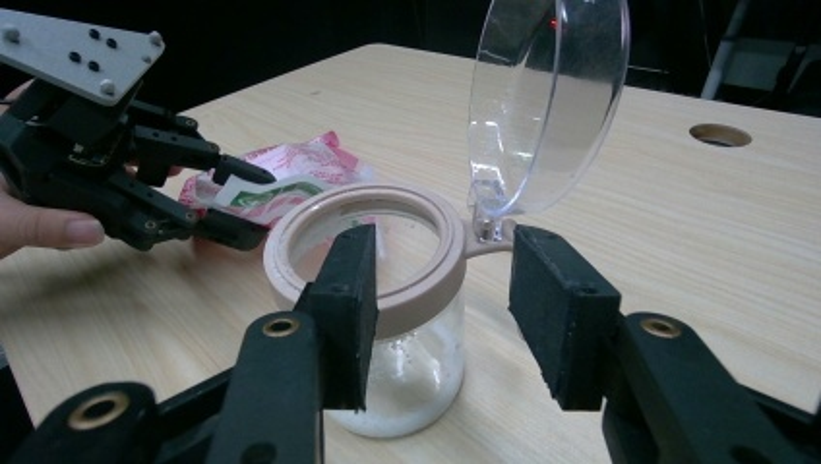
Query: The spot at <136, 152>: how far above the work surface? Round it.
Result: Around 4 inches.
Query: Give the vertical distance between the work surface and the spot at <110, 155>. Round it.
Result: Around 4 inches.
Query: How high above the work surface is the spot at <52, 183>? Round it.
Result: Around 4 inches.
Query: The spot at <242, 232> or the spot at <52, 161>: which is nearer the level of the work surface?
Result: The spot at <242, 232>.
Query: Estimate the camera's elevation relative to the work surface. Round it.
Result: Around 8 inches.
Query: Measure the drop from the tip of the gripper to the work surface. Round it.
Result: Around 5 inches.
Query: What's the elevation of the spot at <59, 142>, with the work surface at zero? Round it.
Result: Around 4 inches.
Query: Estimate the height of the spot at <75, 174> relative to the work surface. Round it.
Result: Around 4 inches.
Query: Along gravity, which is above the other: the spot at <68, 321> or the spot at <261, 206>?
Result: The spot at <261, 206>.
